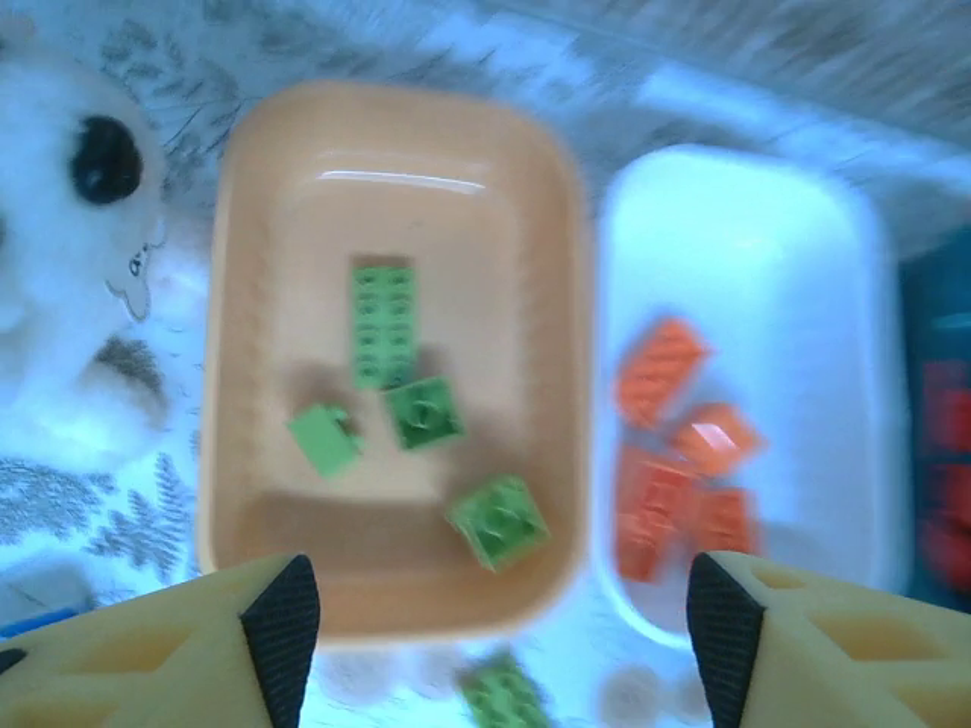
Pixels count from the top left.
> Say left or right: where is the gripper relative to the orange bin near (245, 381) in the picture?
right
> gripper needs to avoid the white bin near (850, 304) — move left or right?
left
